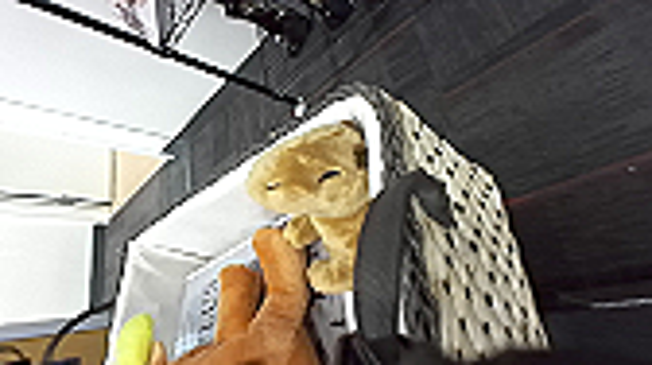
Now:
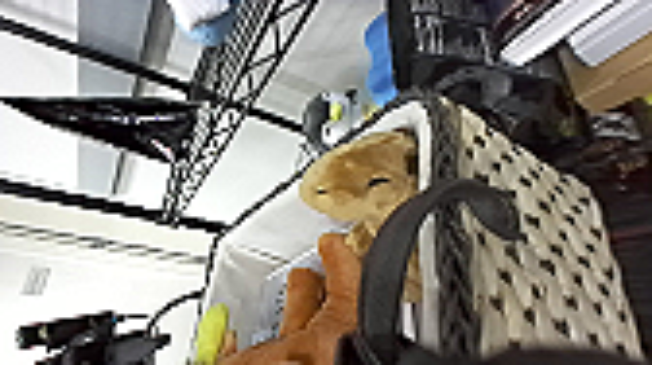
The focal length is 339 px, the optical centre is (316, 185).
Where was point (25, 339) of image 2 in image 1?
out of view
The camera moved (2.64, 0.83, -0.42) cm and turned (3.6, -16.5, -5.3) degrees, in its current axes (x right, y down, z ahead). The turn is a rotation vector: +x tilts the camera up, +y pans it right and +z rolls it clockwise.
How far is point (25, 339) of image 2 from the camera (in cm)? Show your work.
In image 1: out of view, so can't triangulate
Estimated depth ≈ 42.0 cm
